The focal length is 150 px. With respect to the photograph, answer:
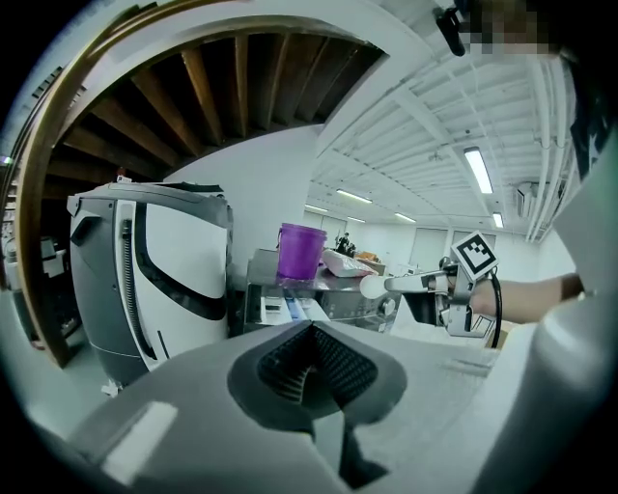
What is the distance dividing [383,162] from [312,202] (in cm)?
330.6

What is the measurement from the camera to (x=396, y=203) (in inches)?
159.13

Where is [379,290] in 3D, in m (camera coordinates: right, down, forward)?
(0.130, 0.082, 0.254)

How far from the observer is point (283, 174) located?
1698mm

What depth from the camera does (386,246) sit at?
19.930 ft

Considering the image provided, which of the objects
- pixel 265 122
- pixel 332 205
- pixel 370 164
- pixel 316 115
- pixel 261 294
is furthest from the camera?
pixel 332 205

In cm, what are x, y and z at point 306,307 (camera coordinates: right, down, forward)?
(-0.9, 17.2, 40.0)

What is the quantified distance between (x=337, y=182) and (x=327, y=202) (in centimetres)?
158.4

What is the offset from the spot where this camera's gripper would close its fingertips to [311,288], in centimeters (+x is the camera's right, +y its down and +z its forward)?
(-0.4, 6.1, 28.2)

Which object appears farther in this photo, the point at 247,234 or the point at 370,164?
the point at 370,164

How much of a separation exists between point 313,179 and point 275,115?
2728 mm

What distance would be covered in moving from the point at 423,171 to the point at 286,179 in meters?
2.47

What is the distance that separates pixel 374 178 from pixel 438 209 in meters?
2.44

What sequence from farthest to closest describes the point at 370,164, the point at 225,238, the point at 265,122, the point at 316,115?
the point at 370,164, the point at 316,115, the point at 265,122, the point at 225,238

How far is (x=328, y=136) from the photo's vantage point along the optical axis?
1.70 m

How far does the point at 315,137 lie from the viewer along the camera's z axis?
171.2 cm

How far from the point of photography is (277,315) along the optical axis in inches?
14.98

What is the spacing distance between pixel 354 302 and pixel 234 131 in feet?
6.11

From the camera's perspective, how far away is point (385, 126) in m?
1.45

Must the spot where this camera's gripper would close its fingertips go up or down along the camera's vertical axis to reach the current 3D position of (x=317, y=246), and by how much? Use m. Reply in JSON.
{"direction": "up", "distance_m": 0.057}

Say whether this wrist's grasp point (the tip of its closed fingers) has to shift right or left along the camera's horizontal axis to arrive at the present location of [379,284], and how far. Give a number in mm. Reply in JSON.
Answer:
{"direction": "right", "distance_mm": 123}

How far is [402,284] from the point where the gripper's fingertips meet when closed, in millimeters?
187

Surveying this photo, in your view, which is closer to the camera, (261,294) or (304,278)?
(261,294)

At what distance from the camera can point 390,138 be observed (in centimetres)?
164.2

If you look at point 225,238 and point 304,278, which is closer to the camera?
point 304,278

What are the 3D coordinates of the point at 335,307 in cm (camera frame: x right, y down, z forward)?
(7.6, 17.7, 41.0)

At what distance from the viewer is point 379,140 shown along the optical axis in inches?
69.57
